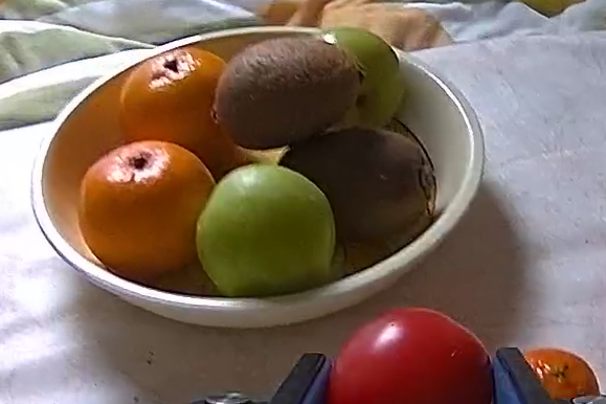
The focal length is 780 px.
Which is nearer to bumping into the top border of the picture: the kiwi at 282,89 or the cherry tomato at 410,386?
The kiwi
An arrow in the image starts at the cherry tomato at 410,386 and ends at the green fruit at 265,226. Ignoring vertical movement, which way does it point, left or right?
Left
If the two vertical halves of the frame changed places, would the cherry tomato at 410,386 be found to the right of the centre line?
No
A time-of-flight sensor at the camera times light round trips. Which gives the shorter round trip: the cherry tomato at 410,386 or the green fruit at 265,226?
The cherry tomato
